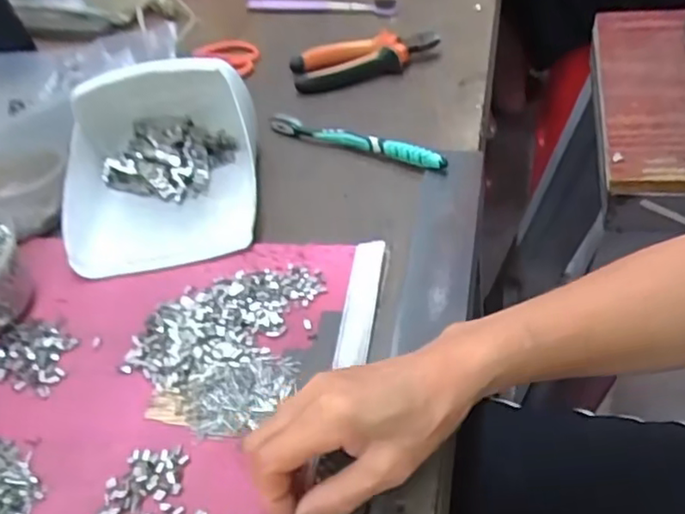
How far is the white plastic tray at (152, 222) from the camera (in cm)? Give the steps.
Endpoints: (155, 60), (155, 271)
Actual size ≈ 17.1 cm
Apparent size = 271 - 60 = 211 px
Focal length ≈ 650 px
Depth = focal length × actual size / apparent size = 650 × 17.1 / 211 = 52.7 cm
